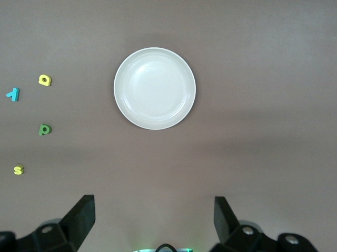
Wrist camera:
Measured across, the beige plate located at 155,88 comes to 199 millimeters.
